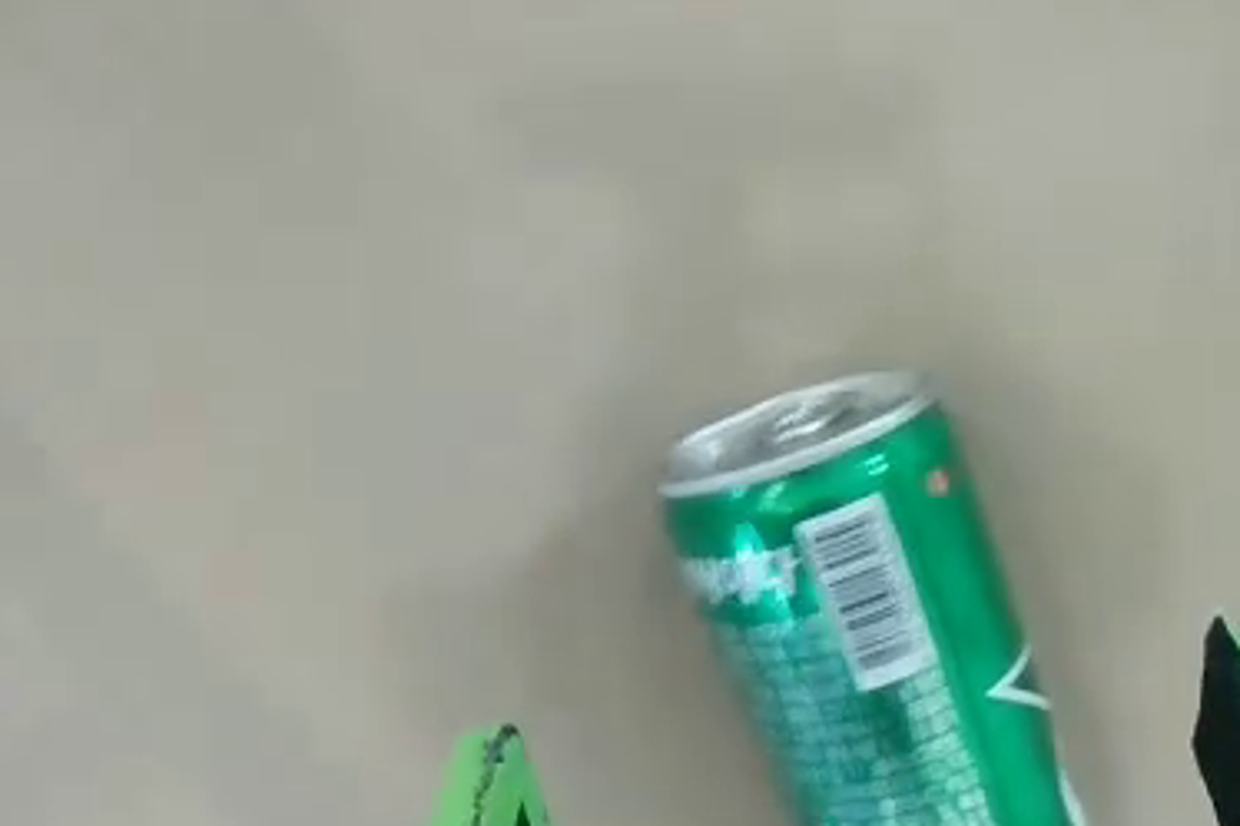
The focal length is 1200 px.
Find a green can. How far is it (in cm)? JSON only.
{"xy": [837, 555], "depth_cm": 18.5}
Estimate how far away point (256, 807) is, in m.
0.231
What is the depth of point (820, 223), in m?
0.226
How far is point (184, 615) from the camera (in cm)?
22.4
